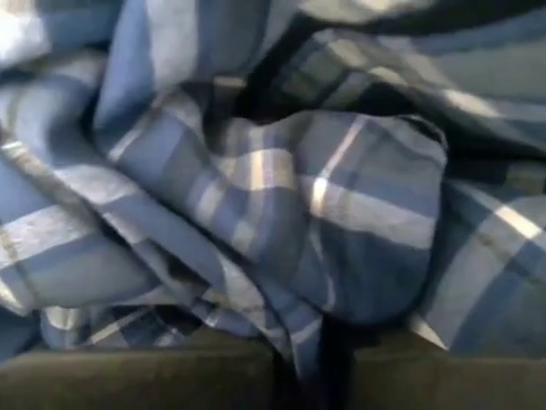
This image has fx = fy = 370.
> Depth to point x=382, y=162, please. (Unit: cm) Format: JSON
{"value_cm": 7.4}
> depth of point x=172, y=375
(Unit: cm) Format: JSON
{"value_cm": 3.5}
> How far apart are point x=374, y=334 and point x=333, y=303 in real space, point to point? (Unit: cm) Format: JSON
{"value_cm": 0.9}
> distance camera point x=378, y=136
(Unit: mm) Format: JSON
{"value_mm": 77}
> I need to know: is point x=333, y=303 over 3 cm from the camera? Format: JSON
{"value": true}
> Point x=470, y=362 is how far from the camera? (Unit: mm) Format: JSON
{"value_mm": 36}
